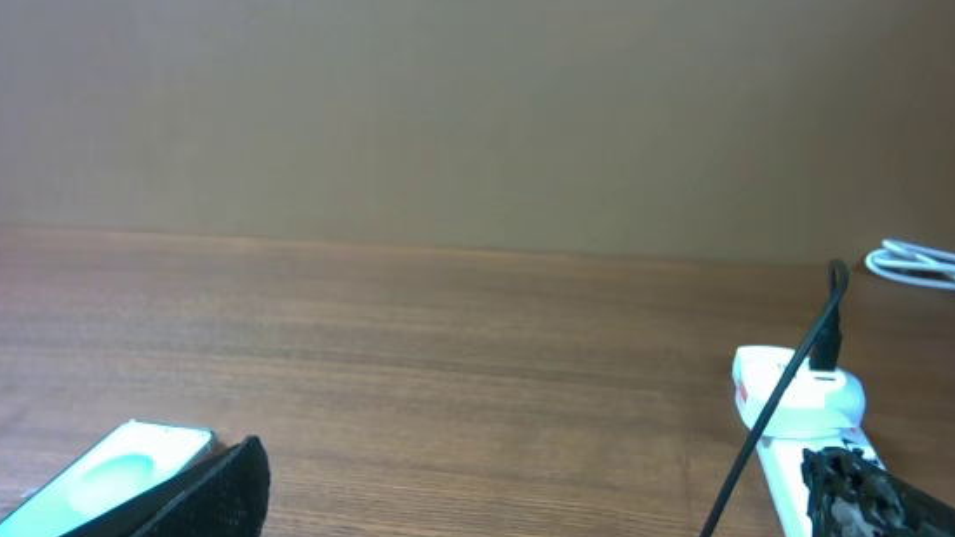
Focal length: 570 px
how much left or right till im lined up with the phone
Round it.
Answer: Left 0.24 metres
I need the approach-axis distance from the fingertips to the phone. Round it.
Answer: Approx. 0.19 metres
